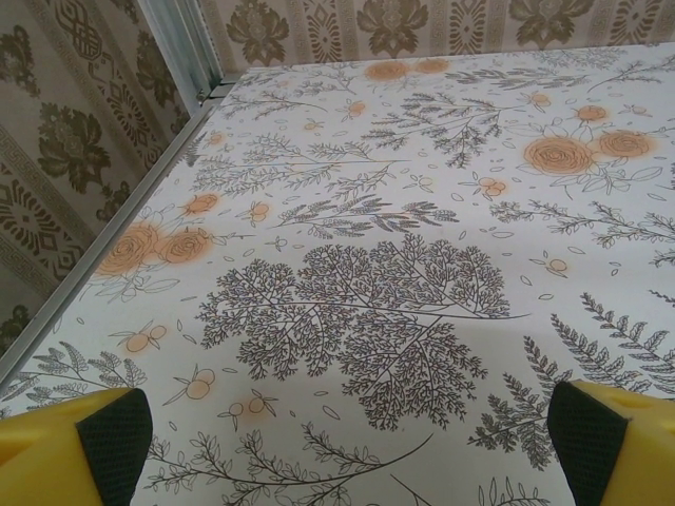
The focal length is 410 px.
<question>how far away is the spot at pixel (428, 485) from the camera in this shot</question>
<answer>0.148 meters.</answer>
<question>Would you say the spot at pixel (192, 163) is behind the spot at pixel (191, 225), depth-wise, from the camera's view? (yes/no)</question>
<answer>Yes.</answer>
<question>What's the depth of the spot at pixel (366, 409) in this frame?</question>
<answer>0.170 meters.</answer>
